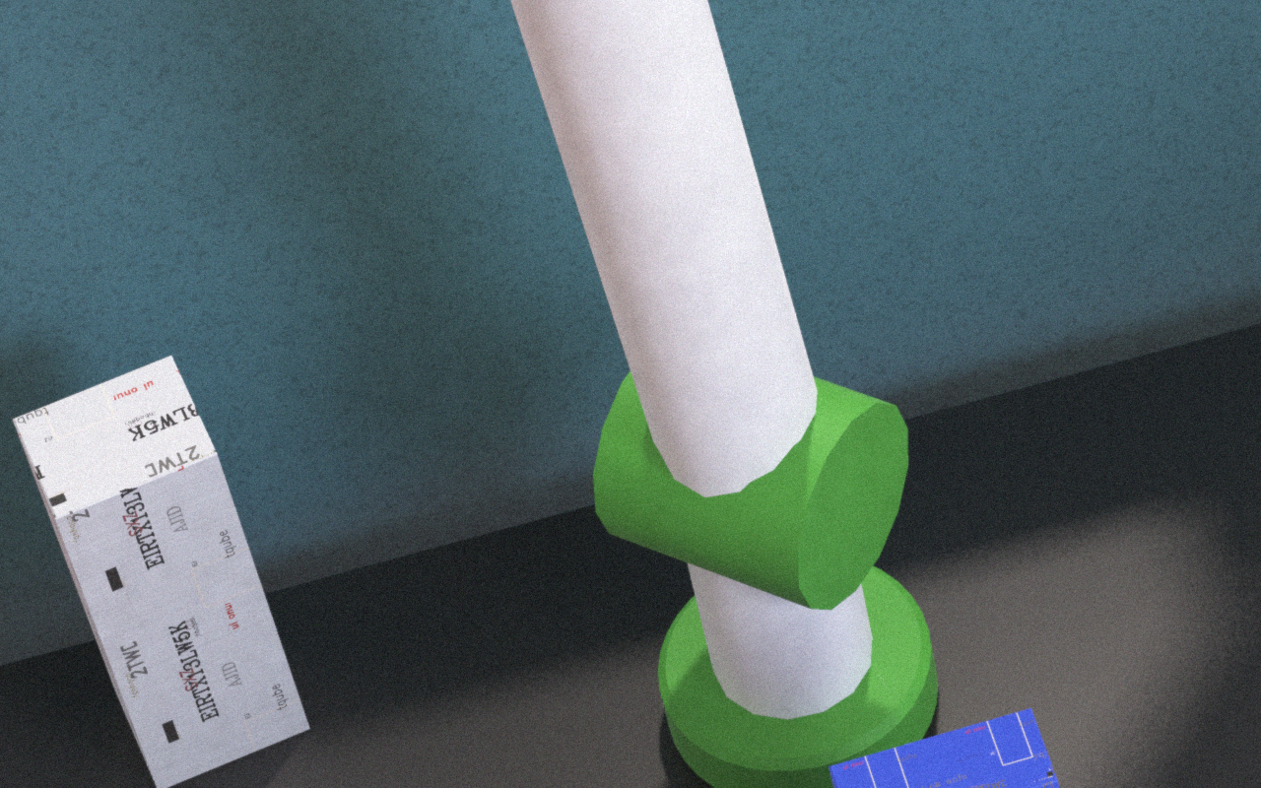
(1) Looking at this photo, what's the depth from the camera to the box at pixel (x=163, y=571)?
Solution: 2.41 m.
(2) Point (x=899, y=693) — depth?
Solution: 2.43 m.
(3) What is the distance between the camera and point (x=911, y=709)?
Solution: 2.43 m.
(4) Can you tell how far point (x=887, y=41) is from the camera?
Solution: 2.47 m.
